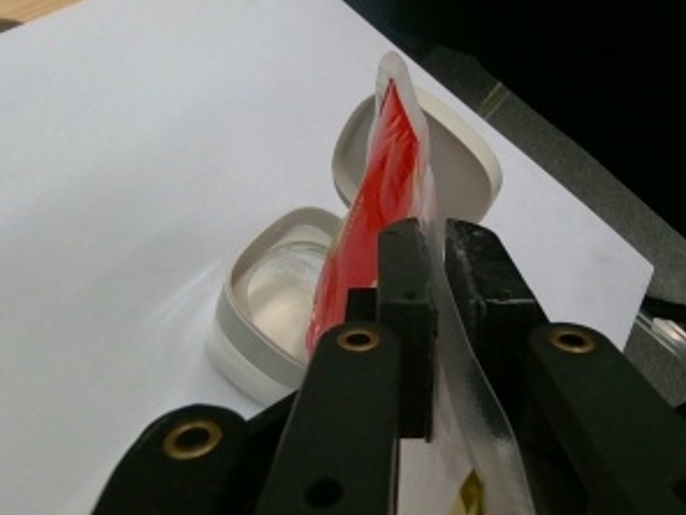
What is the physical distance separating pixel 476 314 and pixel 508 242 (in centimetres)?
35.2

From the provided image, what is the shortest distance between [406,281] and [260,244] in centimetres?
16.3

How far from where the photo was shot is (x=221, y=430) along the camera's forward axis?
0.063 meters

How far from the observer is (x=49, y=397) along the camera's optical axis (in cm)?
27.7

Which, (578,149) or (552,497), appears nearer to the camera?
(552,497)

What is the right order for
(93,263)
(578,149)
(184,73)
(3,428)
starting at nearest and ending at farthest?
(3,428) < (93,263) < (184,73) < (578,149)

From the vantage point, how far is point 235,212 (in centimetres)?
35.5

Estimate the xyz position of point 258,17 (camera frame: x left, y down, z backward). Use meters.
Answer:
(0.072, -0.206, -0.435)

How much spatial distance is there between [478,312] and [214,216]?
0.952 feet

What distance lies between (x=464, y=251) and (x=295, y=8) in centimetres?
42.6

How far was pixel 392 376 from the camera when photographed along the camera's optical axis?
2.66 inches

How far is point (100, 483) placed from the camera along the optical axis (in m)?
0.268

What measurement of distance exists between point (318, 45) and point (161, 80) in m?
0.140

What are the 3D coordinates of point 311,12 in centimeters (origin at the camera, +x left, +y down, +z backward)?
(2.8, -22.2, -45.7)

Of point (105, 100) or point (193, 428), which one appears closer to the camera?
point (193, 428)

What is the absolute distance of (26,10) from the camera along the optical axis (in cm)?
39.5

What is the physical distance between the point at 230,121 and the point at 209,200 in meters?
0.070

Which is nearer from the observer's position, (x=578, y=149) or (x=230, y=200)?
(x=230, y=200)

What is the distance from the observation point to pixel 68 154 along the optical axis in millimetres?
336

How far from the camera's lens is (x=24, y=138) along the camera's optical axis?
33.2 centimetres

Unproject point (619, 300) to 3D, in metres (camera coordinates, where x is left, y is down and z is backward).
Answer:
(-0.244, 0.038, -0.423)

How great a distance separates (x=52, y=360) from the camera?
285mm

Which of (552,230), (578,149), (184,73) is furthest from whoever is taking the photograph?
(578,149)
